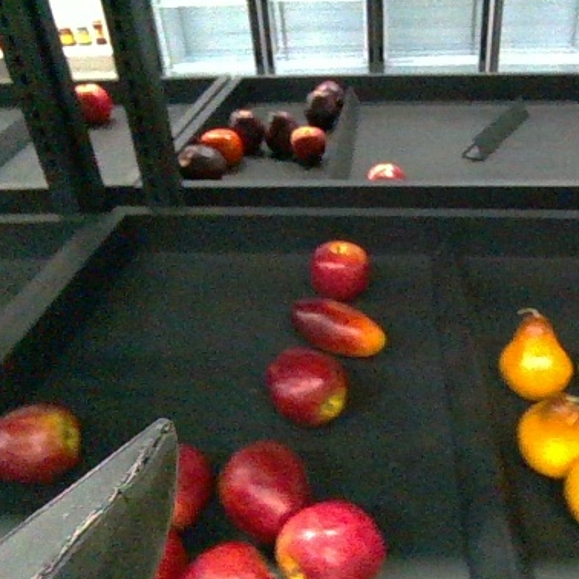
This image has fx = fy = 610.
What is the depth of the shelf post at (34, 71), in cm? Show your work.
Actual span ~ 7.8 cm
Endpoints: (12, 79), (66, 62)
Apparent span = sqrt((66 - 12)**2 + (79 - 62)**2) = 57 px
Distance from the camera = focal length * actual span / apparent span = 610 * 7.8 / 57 = 83.5 cm
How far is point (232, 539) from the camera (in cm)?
53.4
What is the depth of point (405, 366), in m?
0.736
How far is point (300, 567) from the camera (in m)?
0.461
